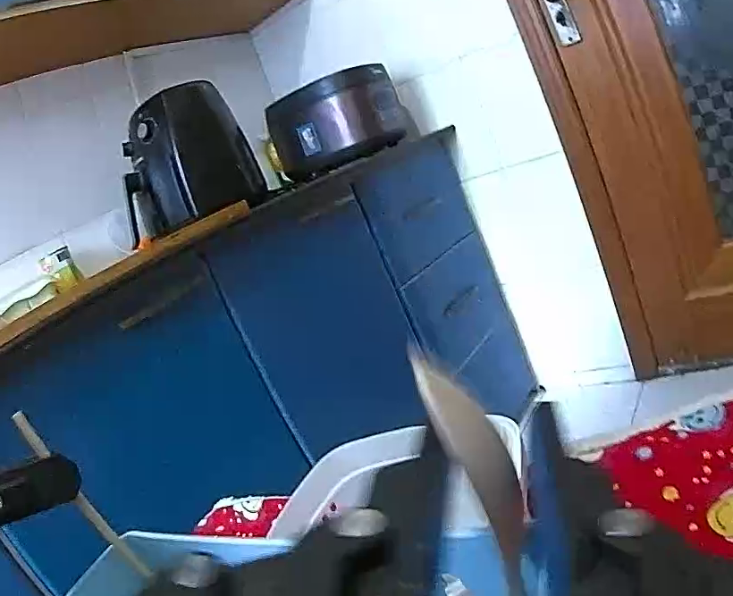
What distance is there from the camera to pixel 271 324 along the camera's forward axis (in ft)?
2.85

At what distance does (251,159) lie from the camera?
108.8 cm

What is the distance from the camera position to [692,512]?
0.24 meters

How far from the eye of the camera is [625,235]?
1183 millimetres

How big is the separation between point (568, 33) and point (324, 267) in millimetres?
739

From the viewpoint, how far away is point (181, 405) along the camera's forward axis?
2.388ft

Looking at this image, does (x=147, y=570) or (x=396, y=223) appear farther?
(x=396, y=223)

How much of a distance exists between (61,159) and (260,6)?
2.262 feet

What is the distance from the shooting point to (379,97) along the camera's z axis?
1172 millimetres

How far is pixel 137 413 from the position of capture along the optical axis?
2.214 feet

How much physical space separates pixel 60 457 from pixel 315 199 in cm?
82.2

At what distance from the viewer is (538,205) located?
4.215 feet

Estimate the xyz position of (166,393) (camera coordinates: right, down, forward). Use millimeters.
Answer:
(-279, 129, 713)

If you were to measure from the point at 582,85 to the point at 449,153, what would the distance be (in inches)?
14.99

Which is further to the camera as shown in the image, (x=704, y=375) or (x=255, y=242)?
(x=704, y=375)

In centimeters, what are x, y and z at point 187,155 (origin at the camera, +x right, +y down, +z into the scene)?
(-34.7, -26.1, 97.7)

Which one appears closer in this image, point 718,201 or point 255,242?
point 255,242
